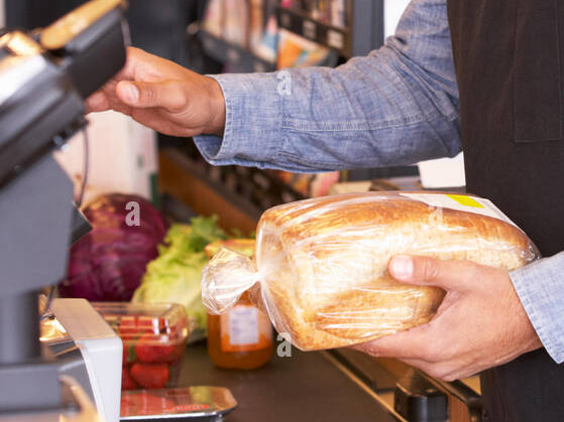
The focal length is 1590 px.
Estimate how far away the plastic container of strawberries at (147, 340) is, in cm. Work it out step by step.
Endpoints: (96, 310), (185, 310)
True size ≈ 13.7 cm
Size in the image = 185 − 96 = 89 px
Distance = focal length × true size ÷ size in the image = 1590 × 13.7 ÷ 89 = 244.8 cm
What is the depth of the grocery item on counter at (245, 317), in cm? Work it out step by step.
Endpoints: (234, 239), (242, 370)
True size ≈ 21.3 cm
Size in the image = √((242 − 234)² + (370 − 239)²) = 131 px
Distance = focal length × true size ÷ size in the image = 1590 × 21.3 ÷ 131 = 258.5 cm
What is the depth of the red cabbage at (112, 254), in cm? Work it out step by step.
Endpoints: (132, 194), (96, 302)
True size ≈ 21.7 cm
Size in the image = √((132 − 96)² + (302 − 194)²) = 114 px
Distance = focal length × true size ÷ size in the image = 1590 × 21.7 ÷ 114 = 302.7 cm
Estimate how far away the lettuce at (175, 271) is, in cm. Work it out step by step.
Endpoints: (217, 218), (189, 339)
True size ≈ 22.0 cm
Size in the image = √((217 − 189)² + (339 − 218)²) = 124 px
Distance = focal length × true size ÷ size in the image = 1590 × 22.0 ÷ 124 = 282.1 cm
